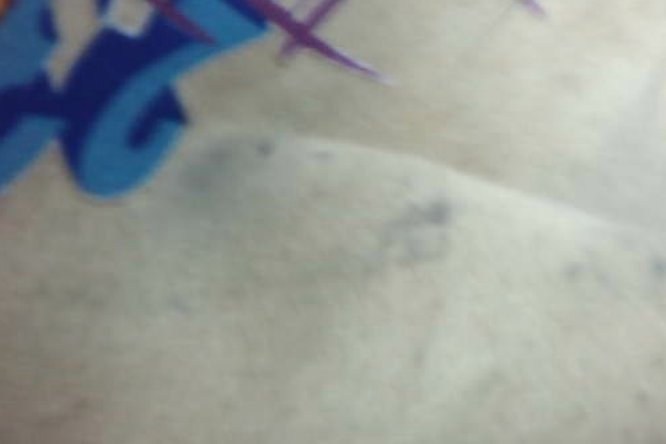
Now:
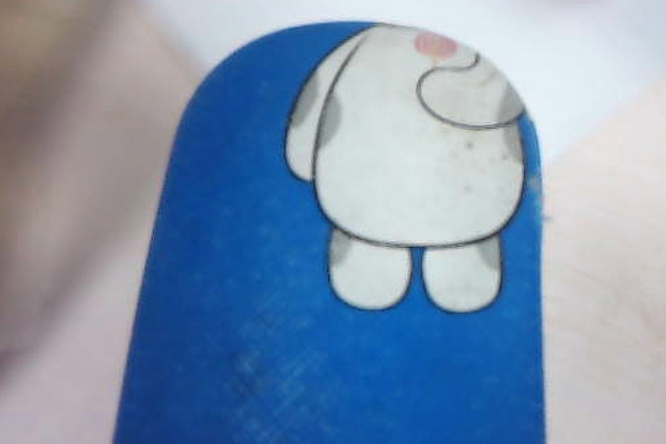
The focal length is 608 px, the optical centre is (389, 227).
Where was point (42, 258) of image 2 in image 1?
out of view
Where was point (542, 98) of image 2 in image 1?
out of view
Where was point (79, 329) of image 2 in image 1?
out of view
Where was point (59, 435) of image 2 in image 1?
out of view
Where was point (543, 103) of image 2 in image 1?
out of view
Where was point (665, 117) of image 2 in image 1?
out of view
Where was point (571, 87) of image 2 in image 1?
out of view
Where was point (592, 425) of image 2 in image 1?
out of view
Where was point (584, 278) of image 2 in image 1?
out of view
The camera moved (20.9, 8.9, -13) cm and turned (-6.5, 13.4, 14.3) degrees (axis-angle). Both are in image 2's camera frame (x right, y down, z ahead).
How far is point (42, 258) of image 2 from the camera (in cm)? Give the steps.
Match in image 1: out of view, so can't triangulate
Depth by eye ≈ 24.1 cm
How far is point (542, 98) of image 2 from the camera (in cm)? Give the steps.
Match in image 1: out of view, so can't triangulate
Depth by eye ≈ 27.7 cm
